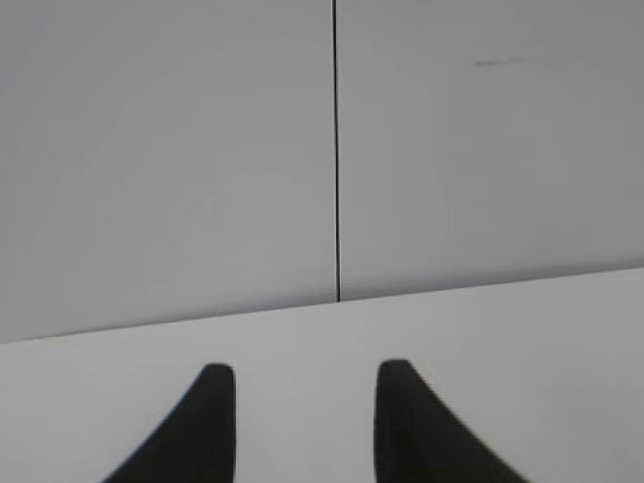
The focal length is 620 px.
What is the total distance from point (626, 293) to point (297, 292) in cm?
32.0

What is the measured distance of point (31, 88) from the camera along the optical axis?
48.8 cm

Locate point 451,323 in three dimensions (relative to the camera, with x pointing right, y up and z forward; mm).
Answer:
(123, -78, 601)

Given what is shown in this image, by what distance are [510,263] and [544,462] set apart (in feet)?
0.76

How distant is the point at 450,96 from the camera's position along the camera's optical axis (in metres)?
0.55

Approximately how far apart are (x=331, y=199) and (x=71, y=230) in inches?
9.44

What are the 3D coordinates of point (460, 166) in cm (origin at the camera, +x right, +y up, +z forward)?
(12.9, 7.0, 58.5)

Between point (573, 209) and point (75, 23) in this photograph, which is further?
point (573, 209)

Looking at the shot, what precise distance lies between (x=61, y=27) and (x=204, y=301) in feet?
0.93

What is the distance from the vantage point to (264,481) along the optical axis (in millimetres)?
464

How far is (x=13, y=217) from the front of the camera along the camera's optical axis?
1.789ft

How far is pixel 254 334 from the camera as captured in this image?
60.3cm

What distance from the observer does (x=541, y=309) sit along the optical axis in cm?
61.2

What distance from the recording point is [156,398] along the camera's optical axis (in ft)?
1.77

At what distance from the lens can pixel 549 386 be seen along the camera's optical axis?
53.0cm

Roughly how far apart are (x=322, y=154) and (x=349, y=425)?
9.11 inches

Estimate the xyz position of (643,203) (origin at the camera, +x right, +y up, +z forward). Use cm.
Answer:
(31.6, 3.8, 63.5)

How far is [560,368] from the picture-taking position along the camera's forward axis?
548 millimetres

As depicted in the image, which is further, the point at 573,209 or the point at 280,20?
the point at 573,209

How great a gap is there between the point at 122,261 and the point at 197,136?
0.15m
